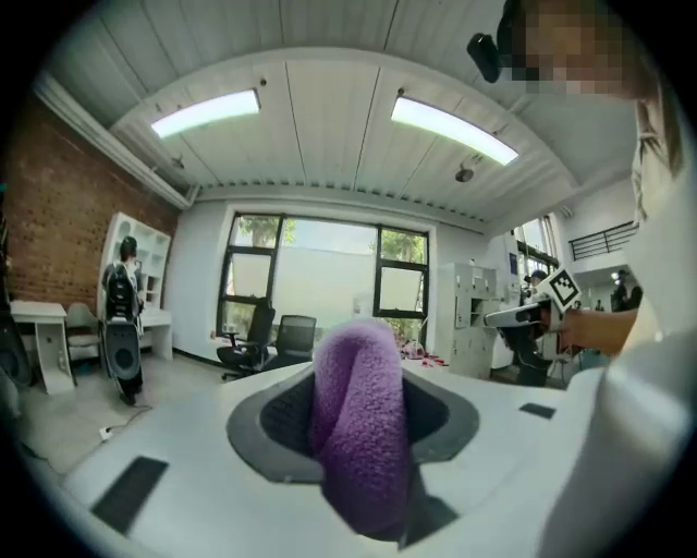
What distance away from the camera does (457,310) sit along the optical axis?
1.962 m

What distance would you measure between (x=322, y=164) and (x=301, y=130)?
1.809ft

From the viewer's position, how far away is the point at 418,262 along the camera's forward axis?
280.6 centimetres

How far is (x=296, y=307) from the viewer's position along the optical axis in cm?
251.4

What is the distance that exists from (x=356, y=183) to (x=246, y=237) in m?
2.071

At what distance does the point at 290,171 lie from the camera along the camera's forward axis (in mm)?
1996

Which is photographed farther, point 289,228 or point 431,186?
point 289,228

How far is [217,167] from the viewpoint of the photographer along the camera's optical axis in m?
1.733

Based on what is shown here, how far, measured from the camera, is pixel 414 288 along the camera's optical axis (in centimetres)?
275.4

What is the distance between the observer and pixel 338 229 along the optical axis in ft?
9.042

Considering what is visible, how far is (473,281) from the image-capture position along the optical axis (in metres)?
2.051

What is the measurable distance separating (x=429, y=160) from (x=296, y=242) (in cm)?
227.4

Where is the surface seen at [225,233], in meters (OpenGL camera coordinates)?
(-2.112, 0.798, -2.348)

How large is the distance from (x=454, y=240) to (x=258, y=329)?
10.998ft

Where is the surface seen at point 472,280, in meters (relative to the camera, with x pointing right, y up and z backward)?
(1.752, 0.000, -2.052)

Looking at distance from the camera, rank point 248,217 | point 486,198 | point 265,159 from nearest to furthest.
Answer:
point 265,159 < point 486,198 < point 248,217

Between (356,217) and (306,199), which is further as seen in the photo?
(356,217)
